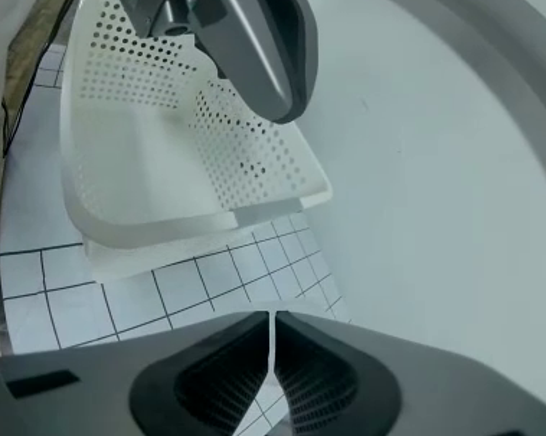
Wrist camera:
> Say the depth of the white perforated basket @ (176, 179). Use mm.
368mm.
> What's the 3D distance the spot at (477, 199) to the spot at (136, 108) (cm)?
76cm.
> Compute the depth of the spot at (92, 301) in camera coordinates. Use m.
0.22m.
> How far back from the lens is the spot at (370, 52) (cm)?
54cm.
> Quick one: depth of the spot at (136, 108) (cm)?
36cm.
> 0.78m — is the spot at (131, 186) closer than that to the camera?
Yes.
